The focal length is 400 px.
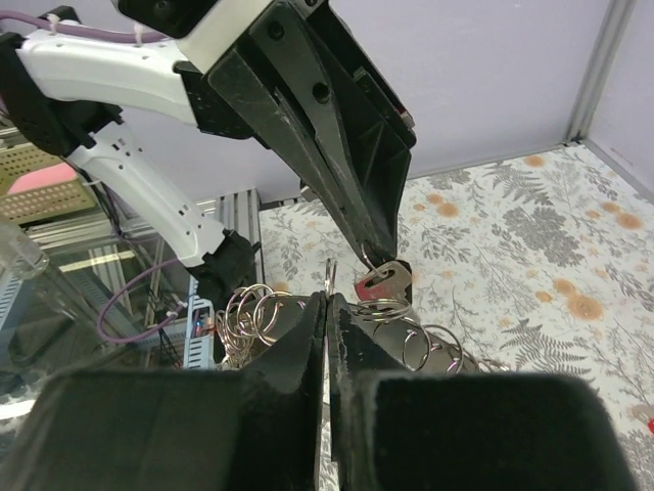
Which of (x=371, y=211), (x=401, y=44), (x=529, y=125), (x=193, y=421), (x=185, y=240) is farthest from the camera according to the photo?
(x=529, y=125)

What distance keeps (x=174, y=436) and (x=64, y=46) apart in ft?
1.403

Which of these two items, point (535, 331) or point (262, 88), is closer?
point (262, 88)

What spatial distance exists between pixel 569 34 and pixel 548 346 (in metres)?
0.586

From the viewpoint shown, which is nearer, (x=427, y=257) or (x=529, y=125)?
(x=427, y=257)

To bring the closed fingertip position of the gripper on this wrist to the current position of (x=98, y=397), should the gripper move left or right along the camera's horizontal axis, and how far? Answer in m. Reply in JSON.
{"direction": "left", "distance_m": 0.019}

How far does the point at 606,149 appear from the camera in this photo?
824mm

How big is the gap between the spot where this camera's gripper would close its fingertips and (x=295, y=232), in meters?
0.621

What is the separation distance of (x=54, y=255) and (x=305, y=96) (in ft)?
2.786

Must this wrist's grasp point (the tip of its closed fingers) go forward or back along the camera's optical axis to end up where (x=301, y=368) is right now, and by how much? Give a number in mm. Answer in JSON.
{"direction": "back", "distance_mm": 70}

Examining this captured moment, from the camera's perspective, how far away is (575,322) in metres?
0.568

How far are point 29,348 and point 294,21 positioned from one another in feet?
2.437

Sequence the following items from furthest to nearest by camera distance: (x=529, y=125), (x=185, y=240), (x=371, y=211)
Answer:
1. (x=529, y=125)
2. (x=185, y=240)
3. (x=371, y=211)

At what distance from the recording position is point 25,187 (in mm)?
870

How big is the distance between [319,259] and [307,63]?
21.43 inches

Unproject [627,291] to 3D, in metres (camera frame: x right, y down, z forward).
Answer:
(0.446, 0.061, 0.593)

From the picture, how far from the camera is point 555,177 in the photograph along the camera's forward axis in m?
0.783

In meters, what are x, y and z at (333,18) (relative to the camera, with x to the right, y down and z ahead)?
(0.001, -0.112, 0.192)

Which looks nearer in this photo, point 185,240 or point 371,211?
point 371,211

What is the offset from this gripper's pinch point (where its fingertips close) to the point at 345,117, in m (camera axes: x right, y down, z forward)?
(0.009, -0.087, 0.056)

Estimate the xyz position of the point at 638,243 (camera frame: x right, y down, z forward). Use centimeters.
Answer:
(50.6, -1.0, 65.0)

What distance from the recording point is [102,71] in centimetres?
34.1

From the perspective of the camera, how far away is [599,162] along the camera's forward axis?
79.8cm

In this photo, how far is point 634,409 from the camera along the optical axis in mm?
481

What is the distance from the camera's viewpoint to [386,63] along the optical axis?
0.726 metres

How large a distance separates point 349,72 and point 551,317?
52.2 centimetres

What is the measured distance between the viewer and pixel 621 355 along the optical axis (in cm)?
52.8
